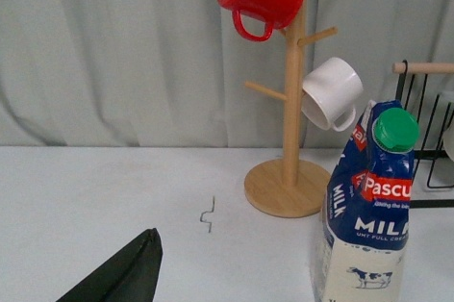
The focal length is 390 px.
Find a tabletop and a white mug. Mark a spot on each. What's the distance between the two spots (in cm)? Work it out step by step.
Tabletop: pixel (85, 234), depth ≈ 46.0 cm
White mug: pixel (333, 90), depth ≈ 46.4 cm
Gap across the image ≈ 34.5 cm
Depth gap = 46.4 − 46.0 = 0.4 cm
Total distance = √(gap across the image² + depth gap²) = √(34.5² + 0.4²) = 34.5 cm
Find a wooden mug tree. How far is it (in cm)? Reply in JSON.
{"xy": [294, 137], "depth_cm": 48.5}
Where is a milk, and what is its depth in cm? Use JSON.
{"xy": [367, 214], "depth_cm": 27.9}
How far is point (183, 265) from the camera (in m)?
0.421
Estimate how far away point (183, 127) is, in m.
0.602
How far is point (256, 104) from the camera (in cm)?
57.0
